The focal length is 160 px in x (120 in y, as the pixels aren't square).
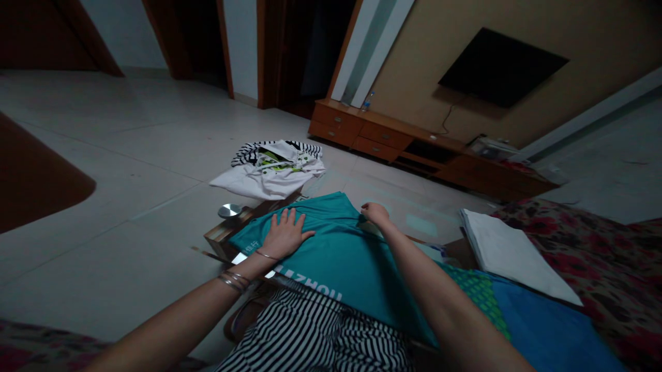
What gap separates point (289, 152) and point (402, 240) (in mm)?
483

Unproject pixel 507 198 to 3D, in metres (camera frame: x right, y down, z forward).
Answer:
(2.065, 0.108, 1.907)

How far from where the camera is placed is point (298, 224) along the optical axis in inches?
16.23

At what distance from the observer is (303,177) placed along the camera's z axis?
0.55m

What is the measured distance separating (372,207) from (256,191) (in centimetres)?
33.6

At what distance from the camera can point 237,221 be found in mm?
478

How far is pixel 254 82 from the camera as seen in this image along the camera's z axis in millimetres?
1878

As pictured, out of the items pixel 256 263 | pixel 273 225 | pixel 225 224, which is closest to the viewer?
pixel 256 263

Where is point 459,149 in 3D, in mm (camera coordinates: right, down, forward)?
(1290, -572, 1647)

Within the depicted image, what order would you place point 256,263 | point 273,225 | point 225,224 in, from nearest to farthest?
1. point 256,263
2. point 273,225
3. point 225,224

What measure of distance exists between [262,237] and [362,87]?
2040mm

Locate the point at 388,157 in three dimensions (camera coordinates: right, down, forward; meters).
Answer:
(0.607, -0.501, 1.779)

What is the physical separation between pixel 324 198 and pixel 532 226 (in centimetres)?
121.3

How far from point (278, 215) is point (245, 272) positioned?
187 millimetres

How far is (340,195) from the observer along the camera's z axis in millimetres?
556

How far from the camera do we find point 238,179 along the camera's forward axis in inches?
19.24

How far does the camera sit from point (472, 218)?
669 mm

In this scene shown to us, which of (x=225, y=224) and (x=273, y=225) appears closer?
(x=273, y=225)

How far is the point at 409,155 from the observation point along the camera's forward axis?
1725 millimetres

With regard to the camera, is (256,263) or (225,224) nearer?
(256,263)

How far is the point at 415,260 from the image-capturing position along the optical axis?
28.4cm

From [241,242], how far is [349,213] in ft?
0.98

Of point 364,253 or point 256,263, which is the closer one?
point 256,263
